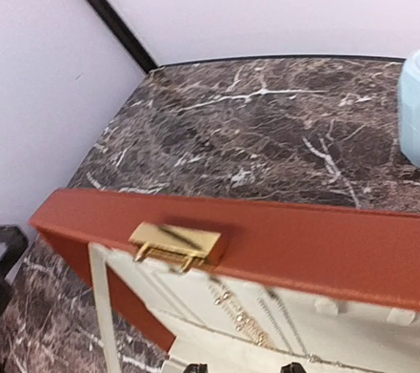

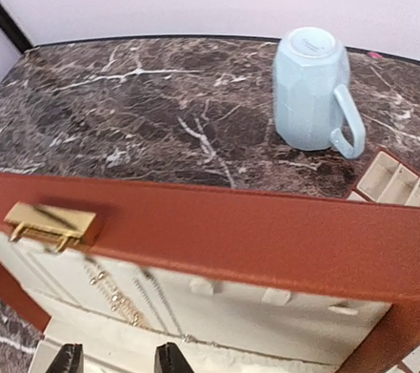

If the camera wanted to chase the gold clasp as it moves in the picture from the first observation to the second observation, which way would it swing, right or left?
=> left
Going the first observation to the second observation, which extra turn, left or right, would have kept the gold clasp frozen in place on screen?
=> left
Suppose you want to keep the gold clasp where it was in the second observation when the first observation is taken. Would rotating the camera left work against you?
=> yes
